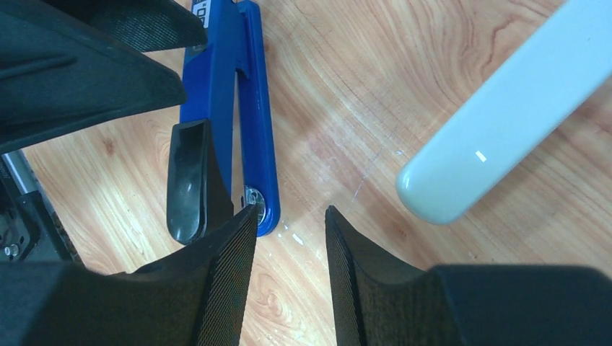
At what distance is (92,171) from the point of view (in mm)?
290

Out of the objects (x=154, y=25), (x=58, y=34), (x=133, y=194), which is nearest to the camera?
(x=58, y=34)

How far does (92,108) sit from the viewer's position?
0.113 metres

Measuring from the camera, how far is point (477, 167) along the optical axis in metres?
0.108

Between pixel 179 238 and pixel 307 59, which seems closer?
pixel 179 238

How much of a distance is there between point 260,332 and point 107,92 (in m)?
0.182

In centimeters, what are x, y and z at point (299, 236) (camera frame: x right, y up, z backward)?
(-0.3, -4.2, -19.9)

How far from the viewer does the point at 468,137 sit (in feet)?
0.360

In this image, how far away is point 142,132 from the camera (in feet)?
0.844

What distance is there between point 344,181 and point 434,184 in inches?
2.97

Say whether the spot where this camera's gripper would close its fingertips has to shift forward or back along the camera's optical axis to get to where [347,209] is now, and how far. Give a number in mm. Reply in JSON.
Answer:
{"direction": "forward", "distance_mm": 36}

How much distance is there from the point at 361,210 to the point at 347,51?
0.092m

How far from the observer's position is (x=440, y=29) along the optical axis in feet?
0.515

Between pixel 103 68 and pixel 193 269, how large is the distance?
0.079 metres

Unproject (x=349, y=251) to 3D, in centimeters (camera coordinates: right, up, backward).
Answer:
(1.3, -2.3, -9.0)

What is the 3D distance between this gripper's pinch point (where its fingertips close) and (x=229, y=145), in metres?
0.053

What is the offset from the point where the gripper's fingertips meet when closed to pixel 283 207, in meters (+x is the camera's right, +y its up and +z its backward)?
(-0.007, -0.004, -0.054)

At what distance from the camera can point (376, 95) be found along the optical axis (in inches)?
6.81

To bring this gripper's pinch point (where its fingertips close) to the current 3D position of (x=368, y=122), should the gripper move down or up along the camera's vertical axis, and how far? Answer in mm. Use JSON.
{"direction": "up", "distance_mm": 47}

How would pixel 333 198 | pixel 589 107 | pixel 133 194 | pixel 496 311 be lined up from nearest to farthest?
pixel 496 311, pixel 589 107, pixel 333 198, pixel 133 194

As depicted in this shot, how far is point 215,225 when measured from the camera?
154 mm

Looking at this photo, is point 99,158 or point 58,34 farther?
point 99,158

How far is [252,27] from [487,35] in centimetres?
13.2

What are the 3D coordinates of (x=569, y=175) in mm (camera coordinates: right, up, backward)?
(120, -2, -138)

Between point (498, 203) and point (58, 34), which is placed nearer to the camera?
point (58, 34)

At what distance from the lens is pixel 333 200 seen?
18.8cm

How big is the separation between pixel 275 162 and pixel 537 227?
0.145 m
